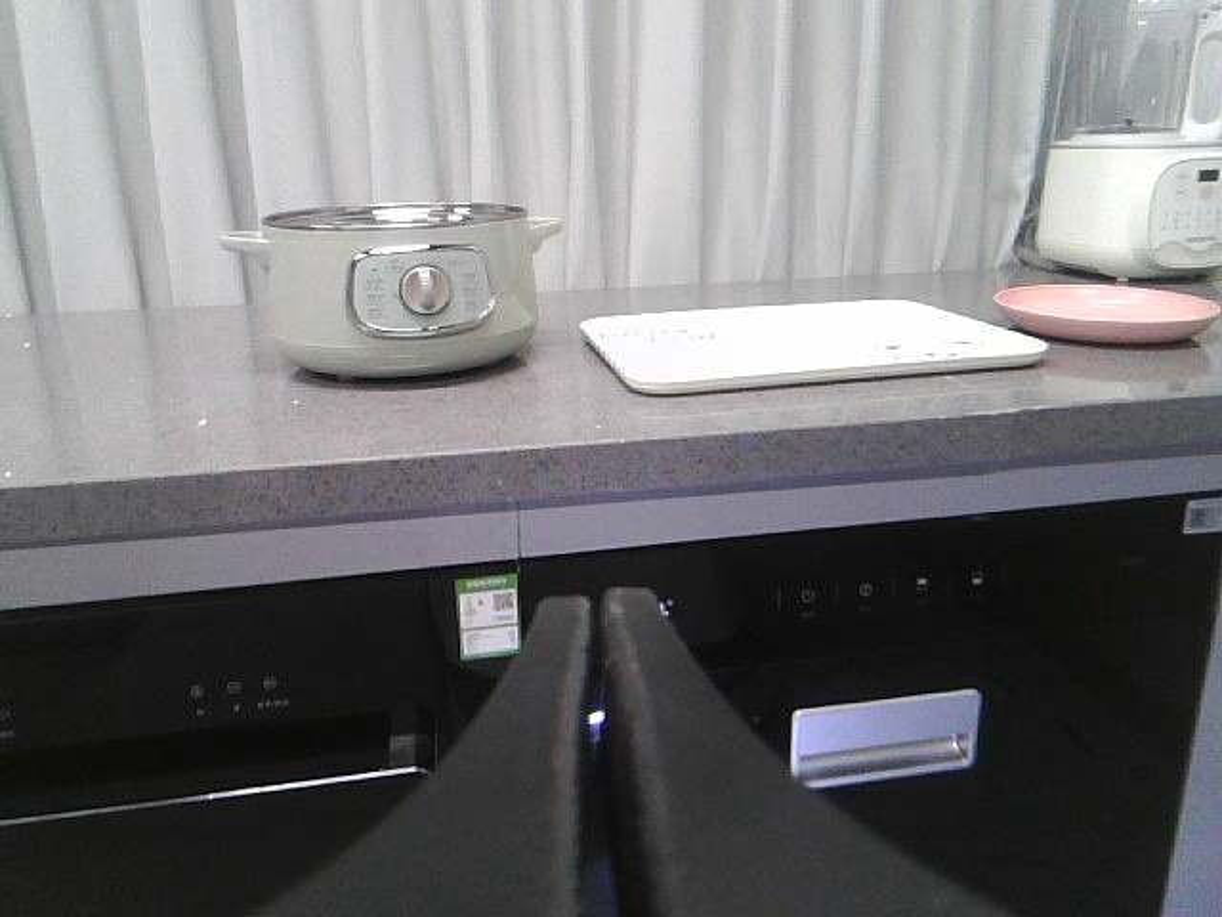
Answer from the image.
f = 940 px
Looking at the green-and-white sticker at column 489, row 625 and the white appliance at column 1131, row 201, what sits nearer the lens is the green-and-white sticker.
The real width of the green-and-white sticker at column 489, row 625 is roughly 43 mm.
